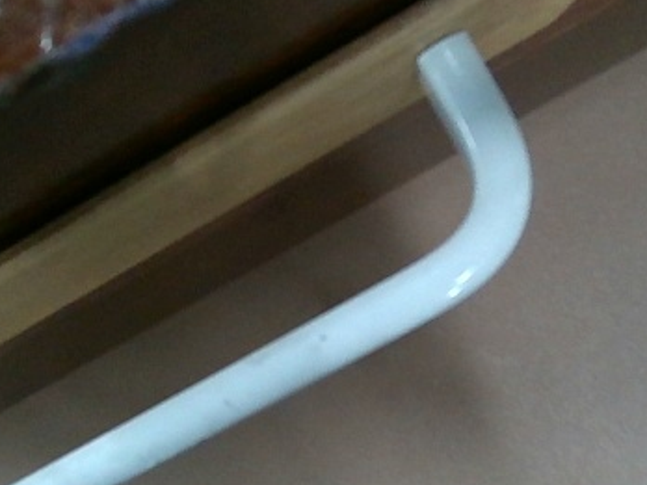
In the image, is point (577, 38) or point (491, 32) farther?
point (577, 38)

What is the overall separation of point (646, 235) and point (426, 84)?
149mm

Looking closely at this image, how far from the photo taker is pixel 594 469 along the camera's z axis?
0.228 meters

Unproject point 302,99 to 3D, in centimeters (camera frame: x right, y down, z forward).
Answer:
(-0.3, -2.3, 11.7)

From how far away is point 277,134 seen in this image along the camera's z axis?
121 mm

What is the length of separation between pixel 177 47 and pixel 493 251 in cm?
5.3

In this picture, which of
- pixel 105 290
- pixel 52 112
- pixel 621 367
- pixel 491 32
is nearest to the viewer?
pixel 52 112

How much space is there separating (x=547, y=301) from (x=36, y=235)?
0.553 feet

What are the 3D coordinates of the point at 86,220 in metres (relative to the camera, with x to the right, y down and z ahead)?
(-0.040, -0.004, 0.122)

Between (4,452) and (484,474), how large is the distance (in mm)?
177

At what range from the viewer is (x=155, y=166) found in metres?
0.121

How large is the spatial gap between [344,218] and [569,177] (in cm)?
7.7

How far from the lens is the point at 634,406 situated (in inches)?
8.98

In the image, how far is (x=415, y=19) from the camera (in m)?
0.113

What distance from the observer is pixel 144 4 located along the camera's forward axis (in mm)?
89

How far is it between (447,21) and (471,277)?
0.041 meters

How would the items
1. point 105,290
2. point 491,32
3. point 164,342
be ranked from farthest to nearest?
point 164,342
point 105,290
point 491,32

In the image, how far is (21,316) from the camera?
137 mm

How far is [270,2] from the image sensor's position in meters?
0.100

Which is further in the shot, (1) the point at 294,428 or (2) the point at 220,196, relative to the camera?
(1) the point at 294,428

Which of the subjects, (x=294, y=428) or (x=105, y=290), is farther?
(x=294, y=428)

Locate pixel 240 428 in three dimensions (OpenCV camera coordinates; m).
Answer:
(-0.029, 0.066, 0.252)

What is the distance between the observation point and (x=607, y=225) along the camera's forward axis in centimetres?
23.6
